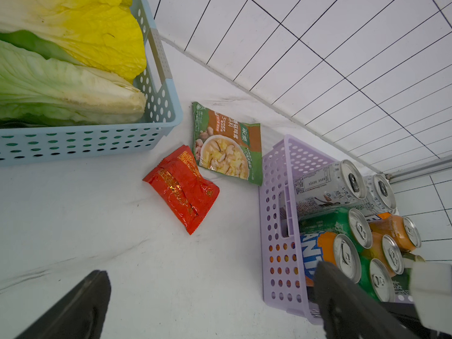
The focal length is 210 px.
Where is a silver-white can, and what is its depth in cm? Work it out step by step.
Location: (378, 203)
Edge pixels: (366, 216), (387, 180)
Apparent size = √((387 − 366)² + (216 − 180)²) = 42 px
Real size ≈ 6.4 cm
Distance = focal length × real size ÷ apparent size = 210 × 6.4 ÷ 42 = 32.0 cm
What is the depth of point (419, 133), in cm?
56.8
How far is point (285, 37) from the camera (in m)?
0.407
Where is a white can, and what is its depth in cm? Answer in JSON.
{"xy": [331, 187], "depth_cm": 27.6}
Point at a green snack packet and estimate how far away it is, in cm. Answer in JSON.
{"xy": [227, 140], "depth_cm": 37.9}
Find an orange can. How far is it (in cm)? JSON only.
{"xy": [399, 227], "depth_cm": 37.4}
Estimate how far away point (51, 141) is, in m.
0.198
